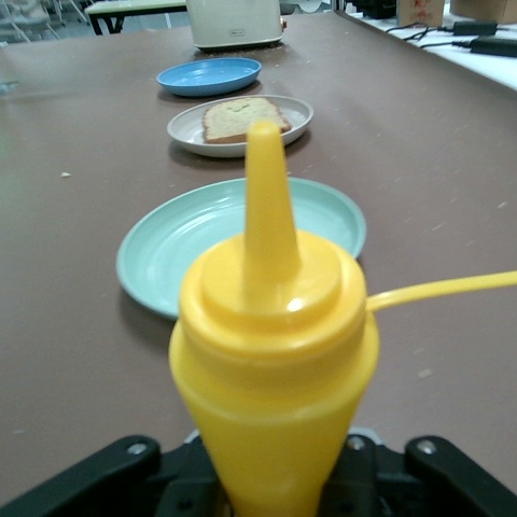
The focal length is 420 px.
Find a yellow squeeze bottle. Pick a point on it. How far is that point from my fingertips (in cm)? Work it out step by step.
Where the fingertips would meet: pixel (289, 412), depth: about 16.4 cm
Yellow squeeze bottle: pixel (275, 339), depth: about 7.0 cm
Forward = object depth - fingertip depth = 7.0 - 16.4 = -9.4 cm
Right of the fingertips: about 0.4 cm
Down from the fingertips: about -4.6 cm
Total distance = sqrt(forward^2 + right^2 + down^2) = sqrt((-9.4)^2 + 0.4^2 + (-4.6)^2) = 10.5 cm
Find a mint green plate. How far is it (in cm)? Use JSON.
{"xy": [181, 228], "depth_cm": 39.0}
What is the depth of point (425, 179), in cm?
45.7
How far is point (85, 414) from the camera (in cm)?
24.9
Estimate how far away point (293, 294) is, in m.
0.072
